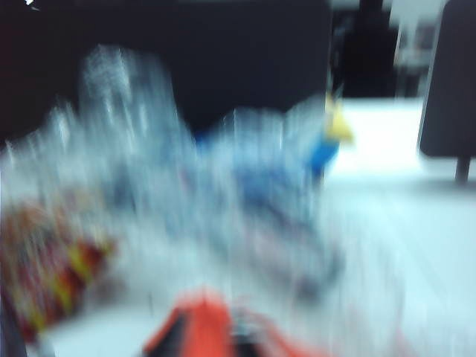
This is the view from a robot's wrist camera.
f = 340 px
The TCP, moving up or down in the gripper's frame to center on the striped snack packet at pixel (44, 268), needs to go 221 mm down.
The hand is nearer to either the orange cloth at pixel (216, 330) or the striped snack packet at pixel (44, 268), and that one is the orange cloth.
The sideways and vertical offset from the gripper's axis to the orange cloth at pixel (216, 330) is 21 mm left and 243 mm down.
